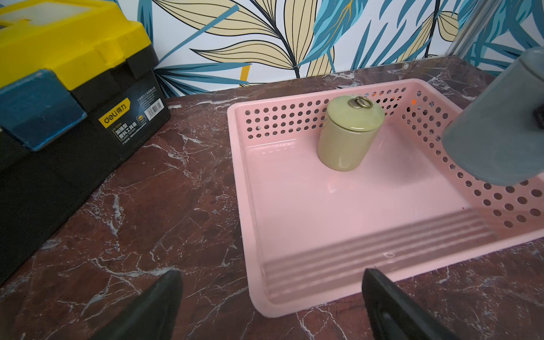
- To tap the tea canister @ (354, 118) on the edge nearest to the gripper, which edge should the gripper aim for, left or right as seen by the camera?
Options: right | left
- left
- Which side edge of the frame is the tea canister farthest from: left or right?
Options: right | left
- left
